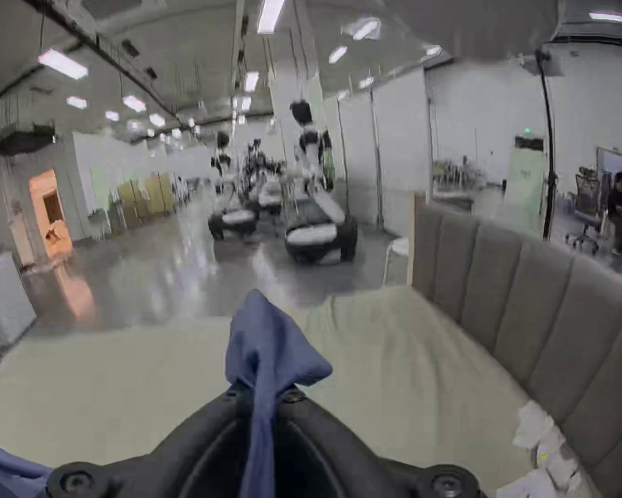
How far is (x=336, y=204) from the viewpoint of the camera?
2497 millimetres

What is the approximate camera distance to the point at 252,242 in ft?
11.294

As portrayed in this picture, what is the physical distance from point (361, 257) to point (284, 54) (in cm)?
498.9

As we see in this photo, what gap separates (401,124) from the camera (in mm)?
2449

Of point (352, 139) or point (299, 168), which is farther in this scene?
point (352, 139)

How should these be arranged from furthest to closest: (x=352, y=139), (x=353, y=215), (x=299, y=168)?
(x=353, y=215), (x=352, y=139), (x=299, y=168)

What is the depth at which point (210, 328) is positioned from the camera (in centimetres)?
85.7

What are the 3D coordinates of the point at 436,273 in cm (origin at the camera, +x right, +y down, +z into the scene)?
(46.2, 7.9, 87.4)

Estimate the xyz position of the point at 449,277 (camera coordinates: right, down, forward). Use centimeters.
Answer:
(47.6, 8.6, 80.3)

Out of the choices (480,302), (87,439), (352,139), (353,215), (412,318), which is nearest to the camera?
(87,439)

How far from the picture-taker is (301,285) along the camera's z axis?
2145mm

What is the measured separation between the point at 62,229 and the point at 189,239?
15.893ft

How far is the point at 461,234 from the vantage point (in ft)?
2.399

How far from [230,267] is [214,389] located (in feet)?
7.250

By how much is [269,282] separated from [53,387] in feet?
6.115

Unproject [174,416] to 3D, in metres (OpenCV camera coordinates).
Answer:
(-0.328, 0.419, 0.483)

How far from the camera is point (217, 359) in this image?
700 mm

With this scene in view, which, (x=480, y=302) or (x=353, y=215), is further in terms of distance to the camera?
(x=353, y=215)

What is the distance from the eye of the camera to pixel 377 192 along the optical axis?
325.6 cm

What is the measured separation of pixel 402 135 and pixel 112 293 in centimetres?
364.0

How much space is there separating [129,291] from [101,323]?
2.125 feet

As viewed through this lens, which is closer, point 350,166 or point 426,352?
point 426,352

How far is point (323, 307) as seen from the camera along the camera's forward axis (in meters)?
0.971
